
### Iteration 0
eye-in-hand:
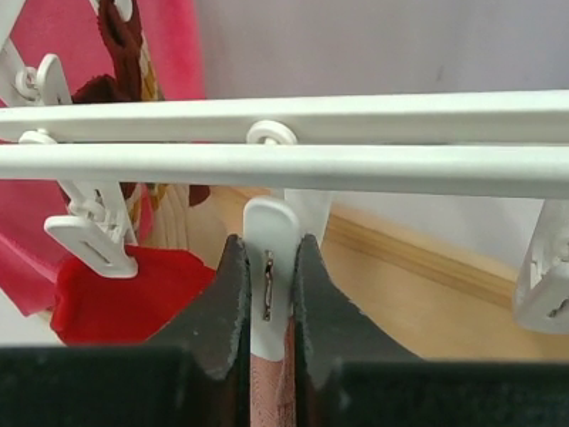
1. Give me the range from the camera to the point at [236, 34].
Approximately 566 millimeters.
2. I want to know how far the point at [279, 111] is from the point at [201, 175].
I get 23 millimeters.
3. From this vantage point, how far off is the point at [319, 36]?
It's roughly 583 millimeters from the lens.

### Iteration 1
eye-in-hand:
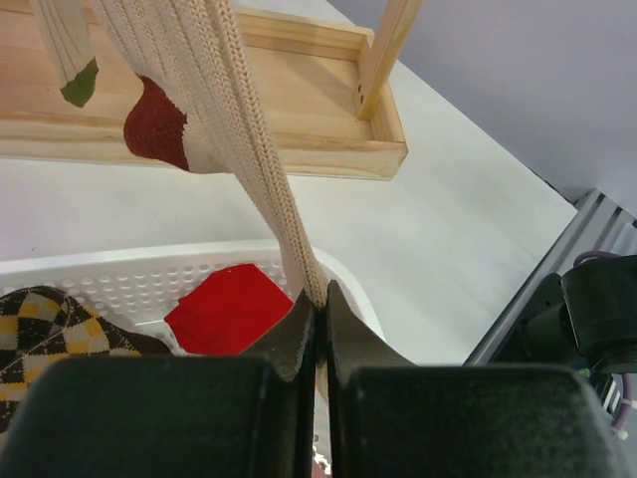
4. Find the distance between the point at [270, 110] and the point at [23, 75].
Just about 273 millimeters.
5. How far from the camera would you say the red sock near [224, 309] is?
I'd say 301 millimeters.

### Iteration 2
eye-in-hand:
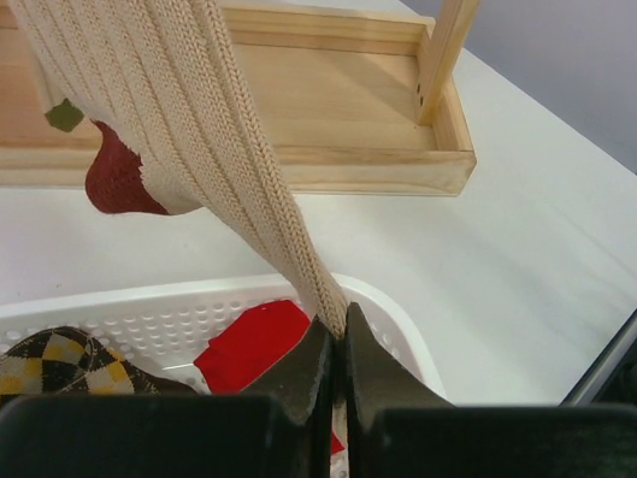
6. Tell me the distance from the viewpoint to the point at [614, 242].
Approximately 478 millimeters.
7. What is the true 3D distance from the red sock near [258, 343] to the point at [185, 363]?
Around 78 millimeters.
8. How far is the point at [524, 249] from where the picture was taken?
The point at [524, 249] sits about 461 millimeters away.
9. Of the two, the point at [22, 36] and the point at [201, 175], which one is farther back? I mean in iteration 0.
The point at [22, 36] is further away.
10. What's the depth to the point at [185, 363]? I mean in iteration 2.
Somewhere near 365 millimeters.
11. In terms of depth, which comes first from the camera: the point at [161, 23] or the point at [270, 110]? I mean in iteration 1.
The point at [161, 23] is closer to the camera.
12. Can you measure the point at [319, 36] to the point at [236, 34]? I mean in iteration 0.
About 88 millimeters.
